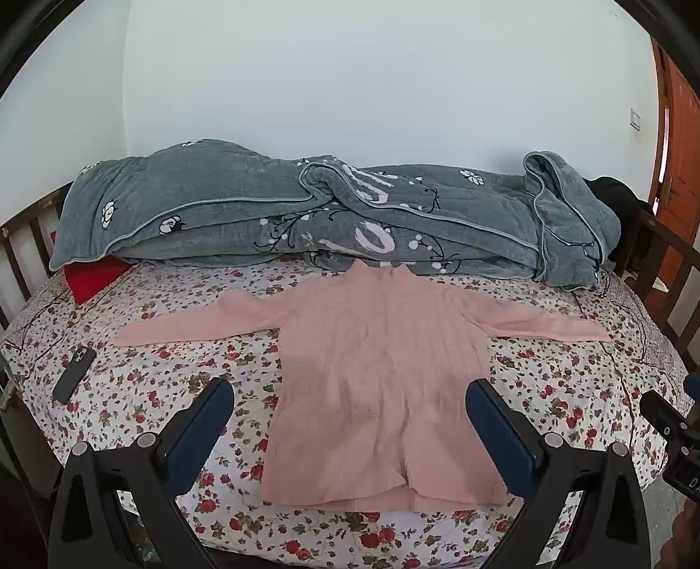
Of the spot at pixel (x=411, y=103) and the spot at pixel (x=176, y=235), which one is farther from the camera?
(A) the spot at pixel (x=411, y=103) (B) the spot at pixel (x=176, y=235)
(A) the spot at pixel (x=411, y=103)

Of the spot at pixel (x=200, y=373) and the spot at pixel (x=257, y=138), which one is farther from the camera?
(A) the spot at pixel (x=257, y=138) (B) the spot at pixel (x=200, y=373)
(A) the spot at pixel (x=257, y=138)

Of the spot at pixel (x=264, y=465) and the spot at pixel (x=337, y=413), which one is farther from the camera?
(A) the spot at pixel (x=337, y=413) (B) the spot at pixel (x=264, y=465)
(A) the spot at pixel (x=337, y=413)

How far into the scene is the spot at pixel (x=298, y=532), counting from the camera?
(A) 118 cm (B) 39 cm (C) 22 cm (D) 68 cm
(C) 22 cm

